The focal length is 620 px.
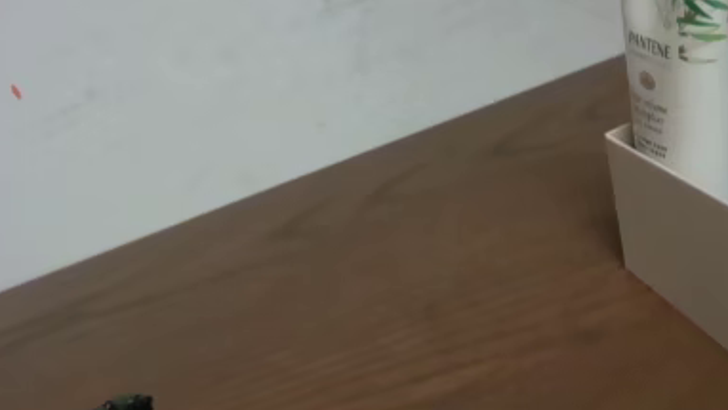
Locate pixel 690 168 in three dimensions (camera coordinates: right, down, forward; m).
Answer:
(0.150, -0.017, 0.268)

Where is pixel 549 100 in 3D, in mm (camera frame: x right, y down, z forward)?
(182, -102, 588)

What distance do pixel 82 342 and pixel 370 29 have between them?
35.7 centimetres

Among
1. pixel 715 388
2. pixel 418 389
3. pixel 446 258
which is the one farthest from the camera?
pixel 446 258

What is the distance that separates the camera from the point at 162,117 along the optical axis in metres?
0.589

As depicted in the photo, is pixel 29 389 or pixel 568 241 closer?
pixel 568 241

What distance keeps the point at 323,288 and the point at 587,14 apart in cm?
39.0

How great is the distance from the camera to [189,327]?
1.545ft

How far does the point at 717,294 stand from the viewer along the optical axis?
271 millimetres

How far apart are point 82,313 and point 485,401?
373 millimetres

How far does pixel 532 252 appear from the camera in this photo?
1.314ft

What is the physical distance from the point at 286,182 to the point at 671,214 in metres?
0.417

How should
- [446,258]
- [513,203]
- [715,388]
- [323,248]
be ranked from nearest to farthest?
1. [715,388]
2. [446,258]
3. [513,203]
4. [323,248]

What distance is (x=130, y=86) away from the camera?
1.880ft

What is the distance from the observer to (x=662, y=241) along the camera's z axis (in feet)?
0.979

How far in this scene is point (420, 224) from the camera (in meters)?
0.479

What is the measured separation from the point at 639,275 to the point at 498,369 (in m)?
0.100

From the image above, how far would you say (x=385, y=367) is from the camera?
361 mm

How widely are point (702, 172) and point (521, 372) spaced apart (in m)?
0.136

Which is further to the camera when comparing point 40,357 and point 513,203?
point 40,357

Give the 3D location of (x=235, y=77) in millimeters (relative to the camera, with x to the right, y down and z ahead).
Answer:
(-115, -116, 582)

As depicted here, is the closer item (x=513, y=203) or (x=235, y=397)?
(x=235, y=397)

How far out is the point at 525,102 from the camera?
23.96 inches
